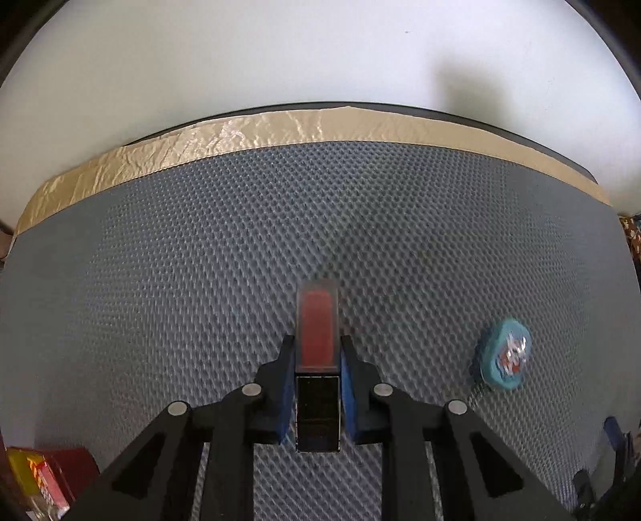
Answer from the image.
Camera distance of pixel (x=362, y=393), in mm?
76 mm
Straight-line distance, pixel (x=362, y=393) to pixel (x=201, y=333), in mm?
87 mm
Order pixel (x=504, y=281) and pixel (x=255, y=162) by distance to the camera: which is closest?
pixel (x=504, y=281)
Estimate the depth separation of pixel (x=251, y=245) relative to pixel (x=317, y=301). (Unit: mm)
22 mm
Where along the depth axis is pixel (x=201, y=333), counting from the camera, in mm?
117 mm
